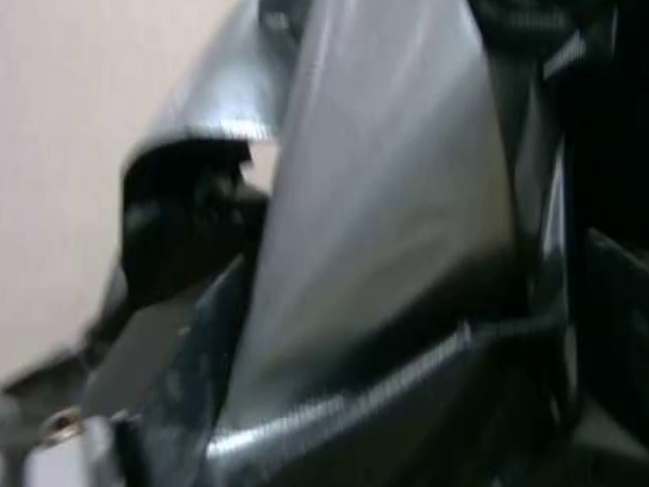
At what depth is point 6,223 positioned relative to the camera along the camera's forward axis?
0.397 m

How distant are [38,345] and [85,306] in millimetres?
49

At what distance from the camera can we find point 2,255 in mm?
400

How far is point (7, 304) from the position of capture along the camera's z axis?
400mm

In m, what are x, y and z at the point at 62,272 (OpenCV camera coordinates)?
(-0.189, 0.015, 0.381)

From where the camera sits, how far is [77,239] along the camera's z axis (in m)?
0.375

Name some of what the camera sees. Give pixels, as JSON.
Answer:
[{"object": "glossy sheet", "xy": [379, 186]}]

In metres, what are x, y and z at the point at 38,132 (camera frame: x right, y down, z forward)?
(-0.208, -0.062, 0.384)

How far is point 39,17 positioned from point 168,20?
0.110 meters

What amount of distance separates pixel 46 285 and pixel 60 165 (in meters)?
0.067

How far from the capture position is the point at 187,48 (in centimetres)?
33.7

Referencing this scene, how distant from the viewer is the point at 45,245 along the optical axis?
1.265 feet

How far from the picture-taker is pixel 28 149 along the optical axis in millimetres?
387

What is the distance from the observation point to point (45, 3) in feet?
1.235

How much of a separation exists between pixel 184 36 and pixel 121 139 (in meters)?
0.072
